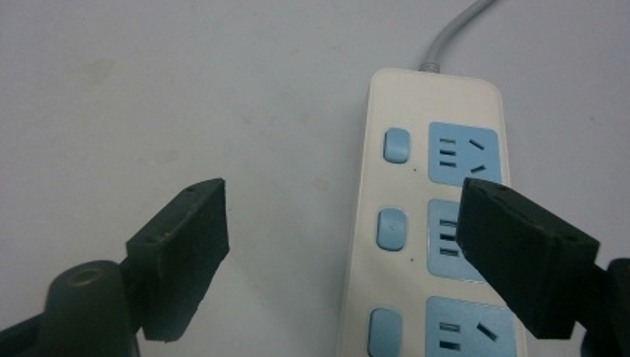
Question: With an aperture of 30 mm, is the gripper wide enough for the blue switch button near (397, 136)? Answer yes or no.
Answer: yes

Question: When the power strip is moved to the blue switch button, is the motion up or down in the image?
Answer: up

